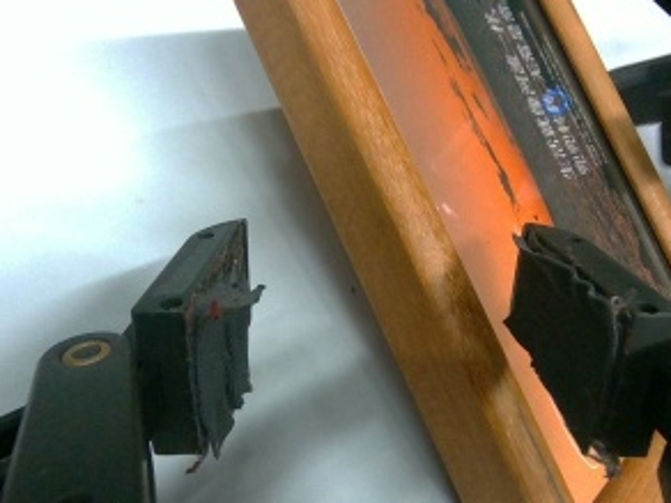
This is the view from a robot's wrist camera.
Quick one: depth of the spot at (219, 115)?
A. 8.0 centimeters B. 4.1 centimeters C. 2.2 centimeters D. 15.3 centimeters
D
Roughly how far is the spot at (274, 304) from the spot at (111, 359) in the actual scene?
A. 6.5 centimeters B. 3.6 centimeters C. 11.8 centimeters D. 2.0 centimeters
A
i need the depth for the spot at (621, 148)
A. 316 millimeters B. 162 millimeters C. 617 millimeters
B
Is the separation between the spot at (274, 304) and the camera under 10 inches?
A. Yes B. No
A
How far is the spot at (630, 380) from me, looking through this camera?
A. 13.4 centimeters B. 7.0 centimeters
B
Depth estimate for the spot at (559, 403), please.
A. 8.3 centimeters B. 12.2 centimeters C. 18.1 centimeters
A
